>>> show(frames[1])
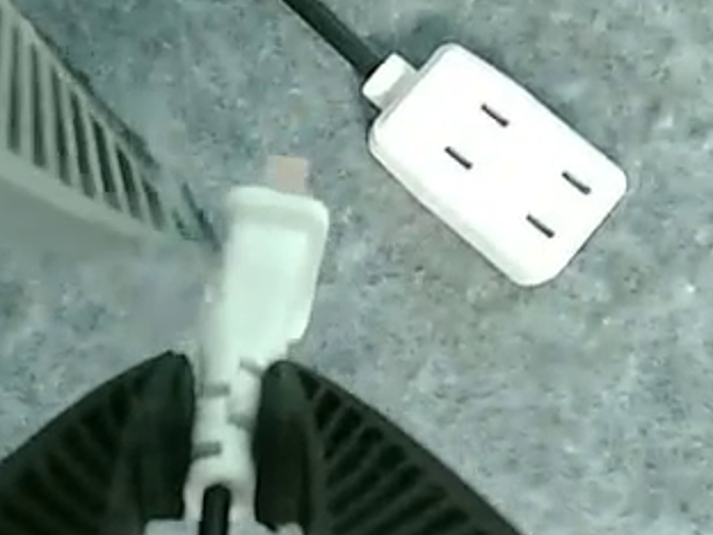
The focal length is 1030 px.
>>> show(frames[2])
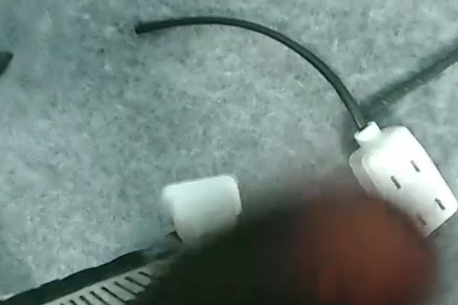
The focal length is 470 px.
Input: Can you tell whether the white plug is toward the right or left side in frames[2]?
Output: right
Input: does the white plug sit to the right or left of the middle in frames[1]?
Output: right
